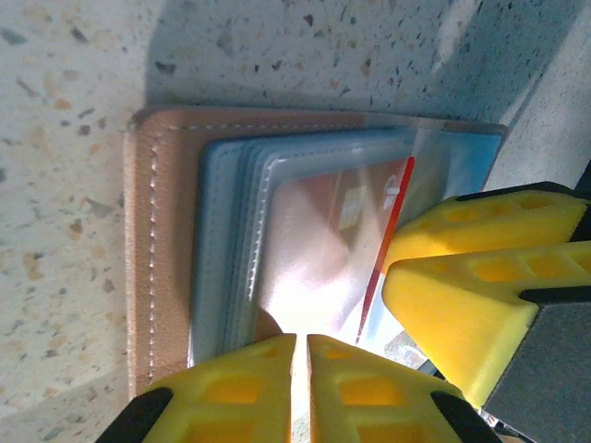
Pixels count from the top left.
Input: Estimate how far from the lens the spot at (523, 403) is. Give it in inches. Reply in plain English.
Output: Estimated at 3.6 inches.
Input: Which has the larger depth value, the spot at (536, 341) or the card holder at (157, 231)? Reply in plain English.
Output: The spot at (536, 341) is further away.
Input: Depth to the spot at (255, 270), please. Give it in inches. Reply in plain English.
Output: Maybe 2.9 inches.
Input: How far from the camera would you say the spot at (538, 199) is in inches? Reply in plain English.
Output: Somewhere near 4.9 inches.
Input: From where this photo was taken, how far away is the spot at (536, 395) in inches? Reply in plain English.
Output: About 3.5 inches from the camera.
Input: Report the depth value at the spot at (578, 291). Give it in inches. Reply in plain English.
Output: The camera is 3.2 inches from the spot at (578, 291).
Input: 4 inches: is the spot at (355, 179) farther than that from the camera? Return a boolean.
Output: false
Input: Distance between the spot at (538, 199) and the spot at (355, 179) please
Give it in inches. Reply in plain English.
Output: 3.1 inches
